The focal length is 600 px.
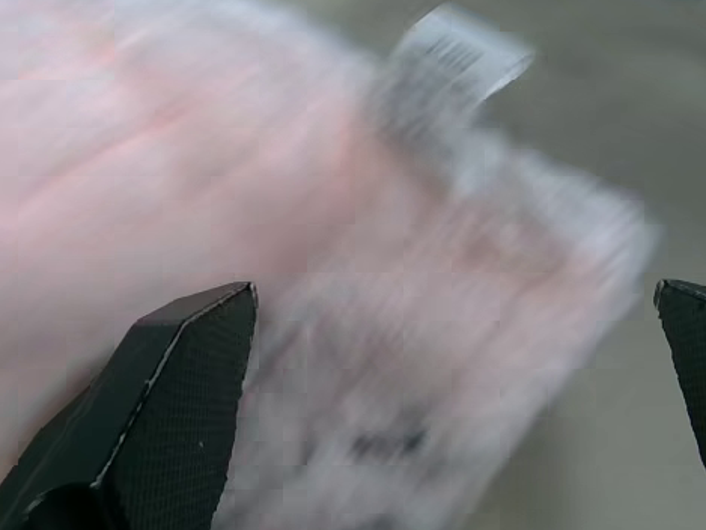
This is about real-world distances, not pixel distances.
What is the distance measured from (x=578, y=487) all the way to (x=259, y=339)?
68 mm

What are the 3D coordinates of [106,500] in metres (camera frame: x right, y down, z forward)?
(-0.024, 0.023, 0.059)

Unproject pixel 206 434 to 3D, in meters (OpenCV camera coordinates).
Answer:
(-0.019, 0.023, 0.081)

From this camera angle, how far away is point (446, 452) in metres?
0.117

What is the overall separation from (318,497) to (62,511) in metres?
0.057

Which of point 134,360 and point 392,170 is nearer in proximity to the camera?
point 134,360

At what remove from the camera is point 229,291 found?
98 mm

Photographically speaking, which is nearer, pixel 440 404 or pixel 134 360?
pixel 134 360

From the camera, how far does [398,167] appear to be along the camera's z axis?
15.5 centimetres

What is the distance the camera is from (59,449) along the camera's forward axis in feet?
0.203

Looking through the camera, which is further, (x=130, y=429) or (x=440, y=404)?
(x=440, y=404)

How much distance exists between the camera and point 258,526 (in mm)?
104

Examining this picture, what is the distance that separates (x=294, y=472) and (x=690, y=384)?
2.71 inches

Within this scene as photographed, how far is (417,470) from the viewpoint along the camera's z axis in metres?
0.115

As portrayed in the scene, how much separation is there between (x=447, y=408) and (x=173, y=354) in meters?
0.064

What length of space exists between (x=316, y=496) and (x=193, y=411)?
0.137 ft

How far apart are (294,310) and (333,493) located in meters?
0.035

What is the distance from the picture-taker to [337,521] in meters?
0.108

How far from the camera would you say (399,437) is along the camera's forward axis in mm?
116

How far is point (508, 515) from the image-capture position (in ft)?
0.368

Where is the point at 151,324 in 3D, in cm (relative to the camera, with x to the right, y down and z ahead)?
(-2.6, 0.8, 7.9)
